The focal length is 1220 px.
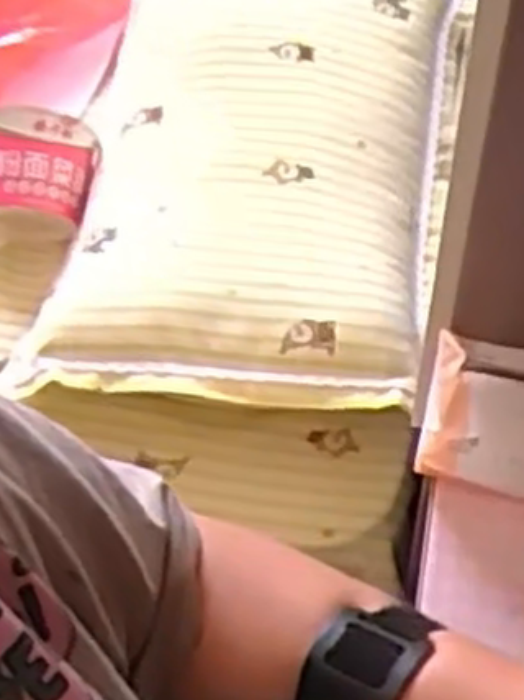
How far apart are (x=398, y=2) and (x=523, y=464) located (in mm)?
712

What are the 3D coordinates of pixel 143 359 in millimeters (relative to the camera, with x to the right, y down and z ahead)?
(-112, 9, 1168)

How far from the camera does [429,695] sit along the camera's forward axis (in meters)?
0.402

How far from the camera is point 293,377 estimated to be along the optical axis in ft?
3.795

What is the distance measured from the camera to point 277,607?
44.0 cm

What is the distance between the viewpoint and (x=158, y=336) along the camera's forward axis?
45.93 inches

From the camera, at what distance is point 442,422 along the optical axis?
841mm

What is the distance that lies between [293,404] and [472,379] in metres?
0.357

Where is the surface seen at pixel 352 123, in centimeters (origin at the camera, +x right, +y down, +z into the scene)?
(9.8, -24.2, 130.0)

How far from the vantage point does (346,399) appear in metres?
1.150

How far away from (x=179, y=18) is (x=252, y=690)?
1.179 m

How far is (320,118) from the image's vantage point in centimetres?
129.7

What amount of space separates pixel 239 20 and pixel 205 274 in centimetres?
37.6

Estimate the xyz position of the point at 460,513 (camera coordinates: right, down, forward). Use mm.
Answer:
(143, 118, 876)

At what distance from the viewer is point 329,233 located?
121.9 centimetres

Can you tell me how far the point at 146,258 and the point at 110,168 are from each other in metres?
0.174

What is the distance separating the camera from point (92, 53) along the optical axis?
150.9 cm

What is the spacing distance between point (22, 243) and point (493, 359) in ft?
2.209
